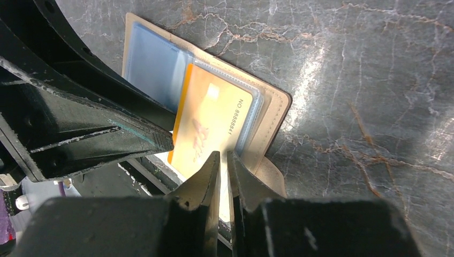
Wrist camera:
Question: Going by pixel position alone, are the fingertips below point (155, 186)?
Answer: No.

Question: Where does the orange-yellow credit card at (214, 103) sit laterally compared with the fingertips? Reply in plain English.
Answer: I need to move sideways to line up with the orange-yellow credit card at (214, 103), and the move is 6 millimetres left.

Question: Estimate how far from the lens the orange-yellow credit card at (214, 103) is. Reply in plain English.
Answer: The orange-yellow credit card at (214, 103) appears at a camera distance of 150 millimetres.

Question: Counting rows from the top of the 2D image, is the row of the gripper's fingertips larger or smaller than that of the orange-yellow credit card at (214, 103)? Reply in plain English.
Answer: The row number is larger for the gripper's fingertips.

